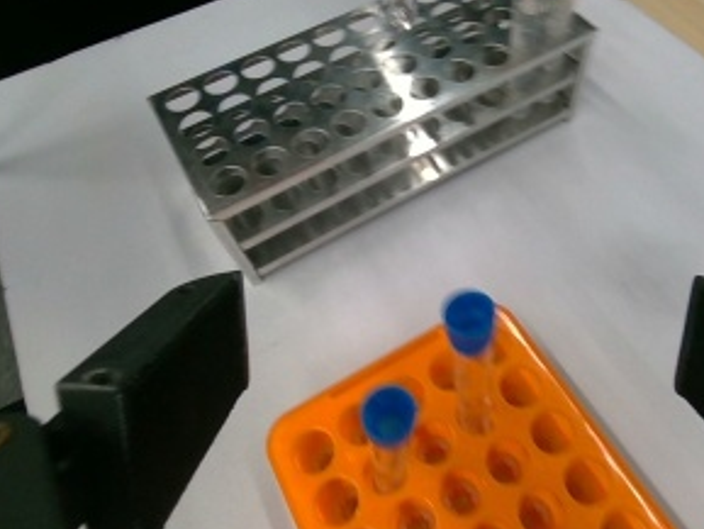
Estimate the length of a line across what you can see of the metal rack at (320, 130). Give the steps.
True span ≈ 20.9 cm
Opposite edges: (196, 192), (541, 19)
Span in the image = sqrt((541 - 196)^2 + (192 - 19)^2) = 386 px
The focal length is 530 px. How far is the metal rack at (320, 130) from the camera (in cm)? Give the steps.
Distance = focal length * true span / span in the image = 530 * 20.9 / 386 = 28.7 cm
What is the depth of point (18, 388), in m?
1.005
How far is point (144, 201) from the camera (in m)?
0.358
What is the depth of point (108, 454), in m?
0.065
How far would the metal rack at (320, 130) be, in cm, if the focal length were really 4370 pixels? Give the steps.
Distance = focal length * true span / span in the image = 4370 * 20.9 / 386 = 236.6 cm
